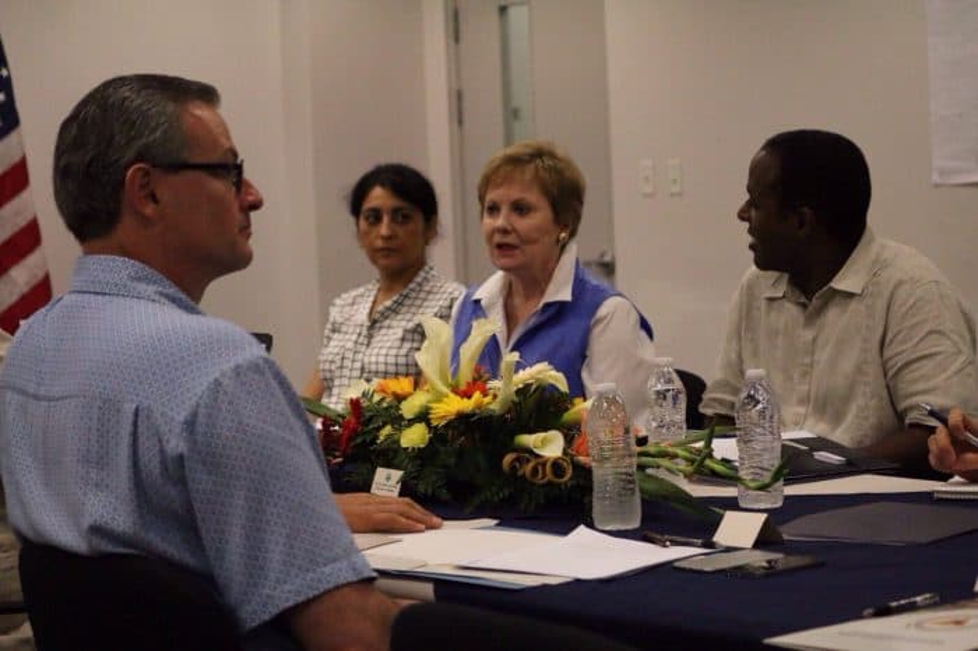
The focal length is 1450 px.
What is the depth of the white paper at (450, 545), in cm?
220.1
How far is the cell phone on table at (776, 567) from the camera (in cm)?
191.0
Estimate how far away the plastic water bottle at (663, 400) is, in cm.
319.7
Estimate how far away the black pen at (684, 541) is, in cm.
212.3
